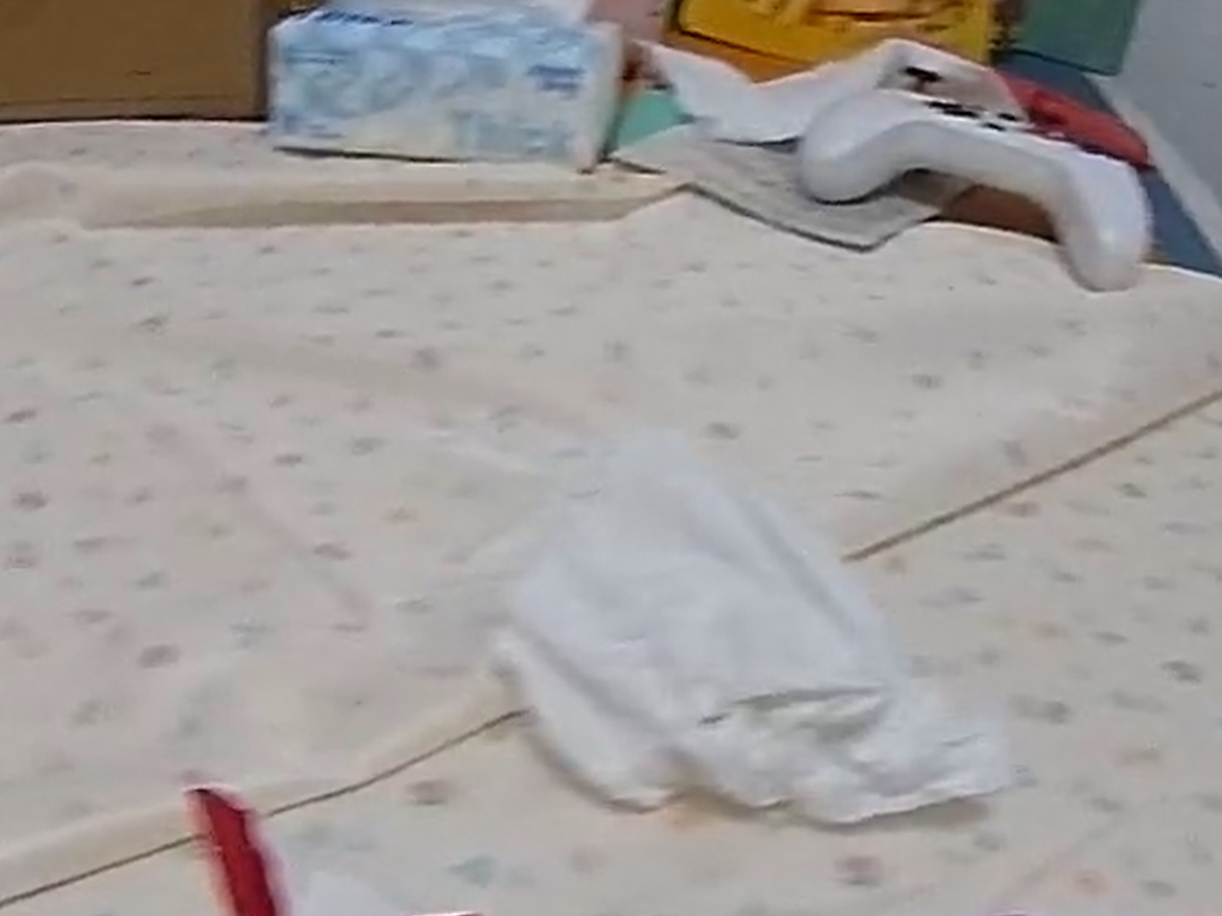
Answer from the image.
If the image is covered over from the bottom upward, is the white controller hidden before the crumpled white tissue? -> No
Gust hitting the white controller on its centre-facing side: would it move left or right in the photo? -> Right
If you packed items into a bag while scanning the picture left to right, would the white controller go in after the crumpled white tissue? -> Yes
